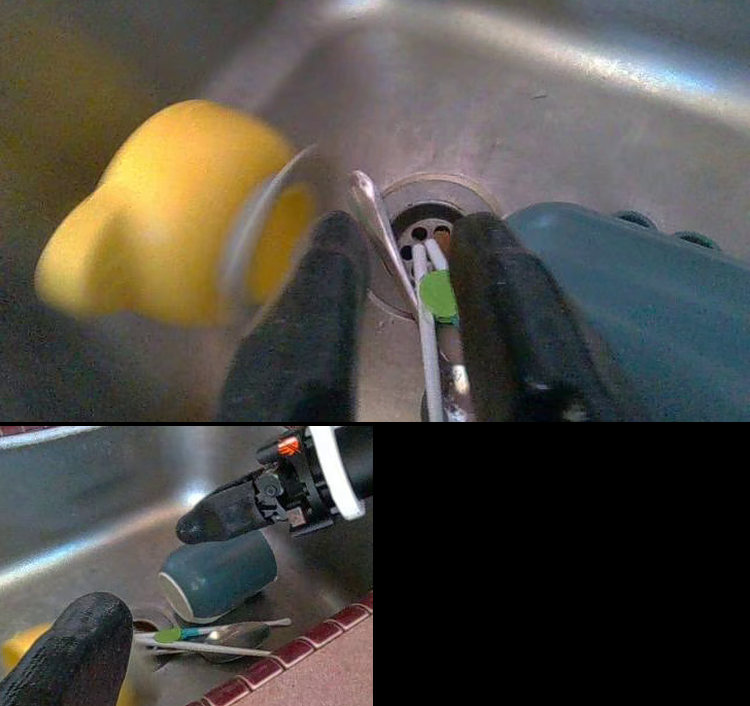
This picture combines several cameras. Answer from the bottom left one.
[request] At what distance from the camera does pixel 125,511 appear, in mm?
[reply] 487 millimetres
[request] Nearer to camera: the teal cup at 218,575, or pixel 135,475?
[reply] The teal cup at 218,575
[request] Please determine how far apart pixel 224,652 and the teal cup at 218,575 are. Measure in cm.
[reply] 6.8 centimetres
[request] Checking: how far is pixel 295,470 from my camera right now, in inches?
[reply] 8.9 inches
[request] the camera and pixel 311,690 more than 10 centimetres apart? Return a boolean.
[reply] True
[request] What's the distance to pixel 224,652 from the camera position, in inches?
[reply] 14.3 inches
